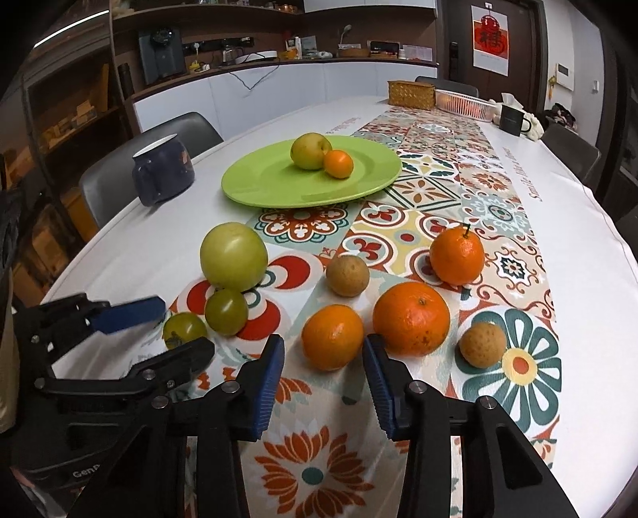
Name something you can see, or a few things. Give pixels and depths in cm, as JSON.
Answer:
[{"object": "large orange", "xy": [411, 318], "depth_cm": 10.8}, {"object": "dark blue mug", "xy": [161, 173], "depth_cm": 26.7}, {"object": "green plate", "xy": [259, 183], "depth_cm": 27.5}]

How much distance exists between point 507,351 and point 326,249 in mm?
153

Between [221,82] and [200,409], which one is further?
[221,82]

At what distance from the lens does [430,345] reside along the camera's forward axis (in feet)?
0.355

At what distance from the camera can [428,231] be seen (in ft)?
0.656

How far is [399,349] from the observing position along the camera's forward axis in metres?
0.113

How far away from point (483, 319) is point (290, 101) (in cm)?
165.9

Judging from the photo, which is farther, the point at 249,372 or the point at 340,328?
the point at 340,328

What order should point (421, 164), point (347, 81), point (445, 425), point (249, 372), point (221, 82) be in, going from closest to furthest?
point (445, 425)
point (249, 372)
point (421, 164)
point (221, 82)
point (347, 81)

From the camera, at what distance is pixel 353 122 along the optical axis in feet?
1.605

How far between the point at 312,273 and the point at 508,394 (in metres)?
0.156

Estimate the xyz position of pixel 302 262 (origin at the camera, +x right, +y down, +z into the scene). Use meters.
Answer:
(-0.015, -0.009, 0.186)

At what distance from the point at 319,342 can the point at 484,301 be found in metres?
0.120

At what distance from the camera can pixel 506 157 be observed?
0.353 m

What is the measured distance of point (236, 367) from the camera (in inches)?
5.16

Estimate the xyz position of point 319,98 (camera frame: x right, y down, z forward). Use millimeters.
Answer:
(-26, -1373, 1559)

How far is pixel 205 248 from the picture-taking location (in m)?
0.151

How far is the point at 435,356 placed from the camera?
0.411 feet
